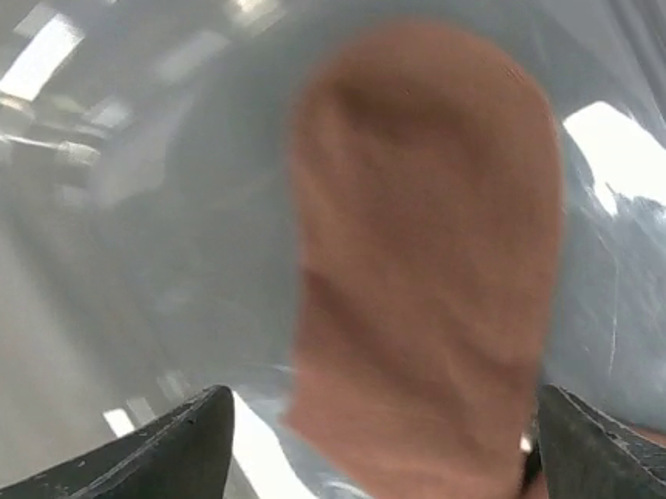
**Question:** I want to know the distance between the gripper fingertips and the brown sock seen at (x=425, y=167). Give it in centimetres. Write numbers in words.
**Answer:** seven centimetres

